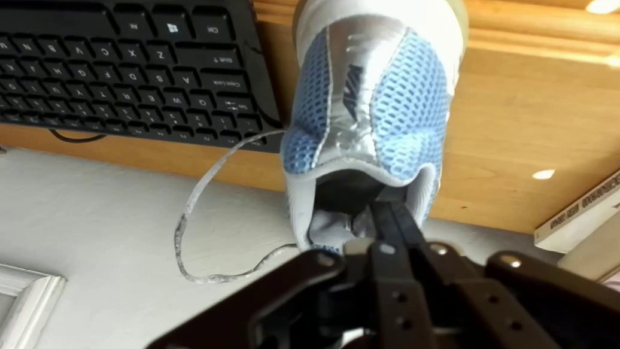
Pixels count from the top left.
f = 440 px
Let me know the depth of the shoe near 353,93. Give it in cm. Digits only. 16.8
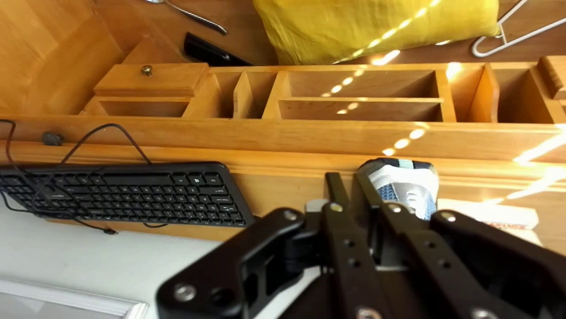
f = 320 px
Let me know the depth of the spot at pixel 192,82. Give it in cm. Digits only. 58.6
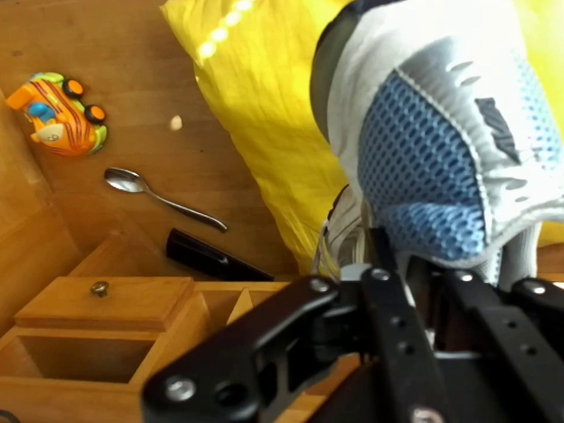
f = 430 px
Let me know the depth of the toy car near 63,115. Give it in cm. Digits only. 62.3
